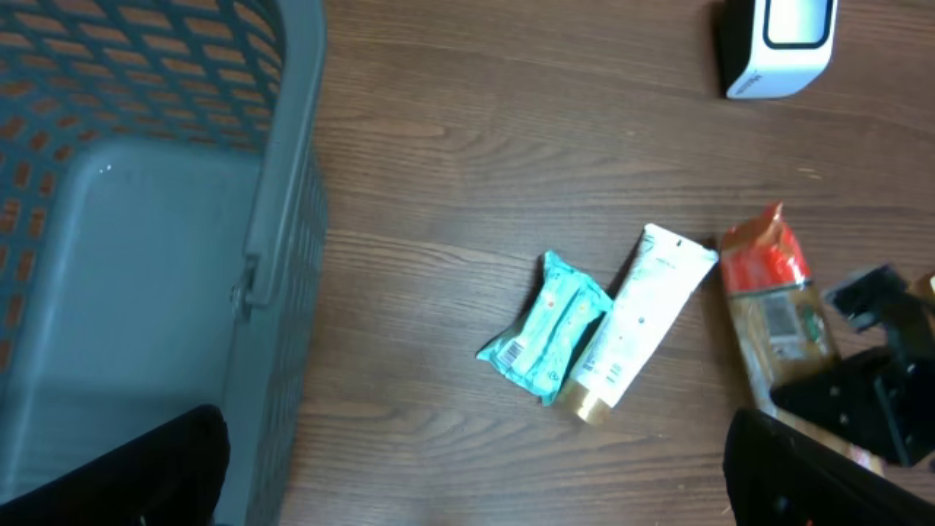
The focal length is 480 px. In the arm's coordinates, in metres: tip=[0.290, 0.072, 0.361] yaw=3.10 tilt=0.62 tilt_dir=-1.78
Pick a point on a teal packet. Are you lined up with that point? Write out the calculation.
Teal packet: pixel (528, 352)
Going straight down, the gripper lands at: (423, 355)
Offset right in the image ≈ 0.097 m
Offset up in the image ≈ 0.004 m
Image right, in the arm's axes = (cos(yaw), sin(yaw)) = (cos(3.10), sin(3.10)) = (-0.999, 0.042)
Image up, in the arm's axes = (-sin(yaw), cos(yaw)) = (-0.042, -0.999)
Move = offset right * image right + offset up * image up = 0.097 * (-0.999, 0.042) + 0.004 * (-0.042, -0.999) = (-0.097, 0.000) m
New position = tip + move = (0.290, 0.072) + (-0.097, 0.000) = (0.193, 0.072) m
Distance to move = sqrt((-0.097)^2 + 0.000^2) = 0.097 m
Lined up (within 0.02 m)? 0.097 >= 0.02, so no
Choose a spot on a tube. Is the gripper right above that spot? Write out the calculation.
Tube: pixel (674, 262)
Going straight down, the gripper lands at: (423, 355)
Offset right in the image ≈ 0.241 m
Offset up in the image ≈ 0.091 m
Image right, in the arm's axes = (cos(yaw), sin(yaw)) = (cos(3.10), sin(3.10)) = (-0.999, 0.042)
Image up, in the arm's axes = (-sin(yaw), cos(yaw)) = (-0.042, -0.999)
Move = offset right * image right + offset up * image up = 0.241 * (-0.999, 0.042) + 0.091 * (-0.042, -0.999) = (-0.245, -0.081) m
New position = tip + move = (0.290, 0.072) + (-0.245, -0.081) = (0.045, -0.009) m
Distance to move = sqrt((-0.245)^2 + (-0.081)^2) = 0.258 m
Lined up (within 0.02 m)? 0.258 >= 0.02, so no
